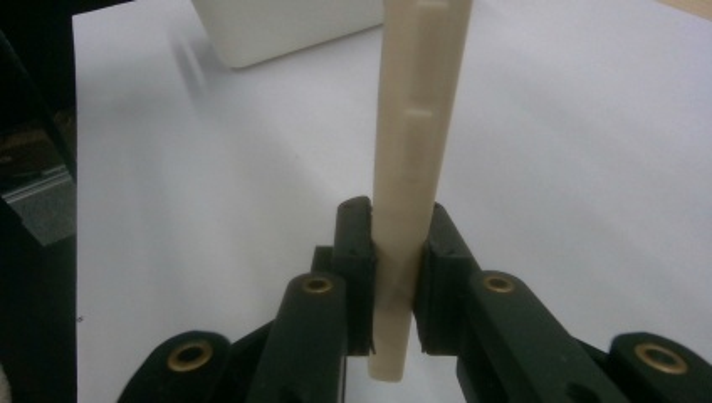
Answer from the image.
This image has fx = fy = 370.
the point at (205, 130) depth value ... 273 mm
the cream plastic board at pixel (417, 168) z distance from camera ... 72 mm
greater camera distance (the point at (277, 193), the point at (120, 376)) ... the point at (277, 193)
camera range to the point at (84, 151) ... 270 mm
